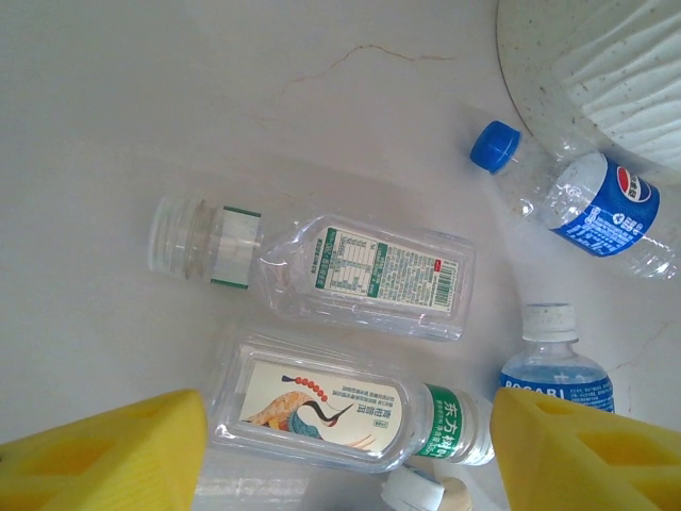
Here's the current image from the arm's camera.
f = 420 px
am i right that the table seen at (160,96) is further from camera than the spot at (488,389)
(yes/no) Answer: no
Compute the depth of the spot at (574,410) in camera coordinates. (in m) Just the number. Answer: 0.078
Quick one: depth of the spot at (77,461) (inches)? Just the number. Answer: 2.8
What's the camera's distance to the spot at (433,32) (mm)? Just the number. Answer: 286
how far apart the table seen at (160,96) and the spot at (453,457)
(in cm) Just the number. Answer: 25.7
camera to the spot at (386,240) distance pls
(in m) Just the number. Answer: 0.201
